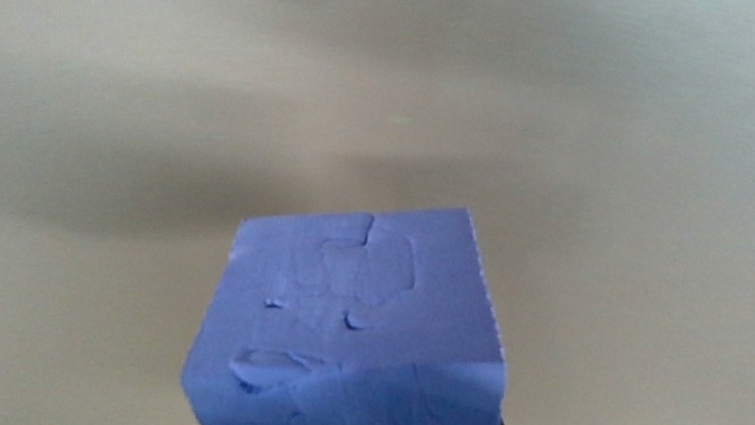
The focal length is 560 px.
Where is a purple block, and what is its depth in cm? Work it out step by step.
Position in the image: (345, 369)
Edges: (183, 382), (503, 374)
Apparent size = sqrt((503 - 183)^2 + (382 - 374)^2) = 320 px
True size ≈ 6.2 cm
Distance from the camera = focal length * true size / apparent size = 560 * 6.2 / 320 = 10.8 cm
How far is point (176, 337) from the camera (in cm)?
27.7
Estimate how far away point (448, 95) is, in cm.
23.0
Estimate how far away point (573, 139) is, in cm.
24.7
